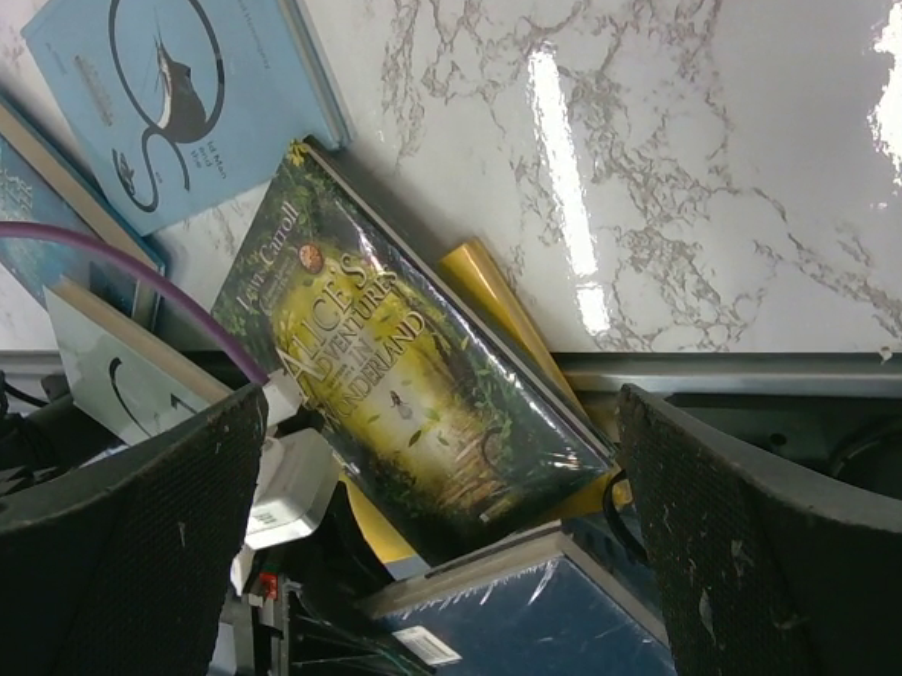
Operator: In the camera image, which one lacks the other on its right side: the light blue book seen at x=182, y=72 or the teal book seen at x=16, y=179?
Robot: The light blue book
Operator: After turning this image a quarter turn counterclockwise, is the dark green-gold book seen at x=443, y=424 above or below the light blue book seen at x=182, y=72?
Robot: Above
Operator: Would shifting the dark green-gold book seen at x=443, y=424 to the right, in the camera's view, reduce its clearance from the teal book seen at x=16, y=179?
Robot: No
